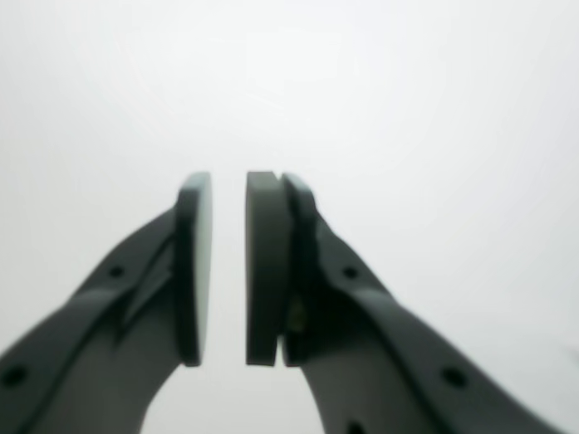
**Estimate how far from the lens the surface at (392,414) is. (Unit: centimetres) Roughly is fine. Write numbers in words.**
Seven centimetres.

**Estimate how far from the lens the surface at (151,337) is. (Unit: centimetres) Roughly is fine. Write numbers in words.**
Eight centimetres.

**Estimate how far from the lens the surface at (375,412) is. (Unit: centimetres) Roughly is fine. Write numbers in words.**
Seven centimetres.

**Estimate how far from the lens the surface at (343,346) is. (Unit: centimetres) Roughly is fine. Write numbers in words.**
Eight centimetres.

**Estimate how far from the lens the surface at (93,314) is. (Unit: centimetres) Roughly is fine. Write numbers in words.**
Seven centimetres.

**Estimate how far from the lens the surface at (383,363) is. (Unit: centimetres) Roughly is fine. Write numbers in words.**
Seven centimetres.

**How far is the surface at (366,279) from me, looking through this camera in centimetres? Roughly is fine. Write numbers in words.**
Nine centimetres.

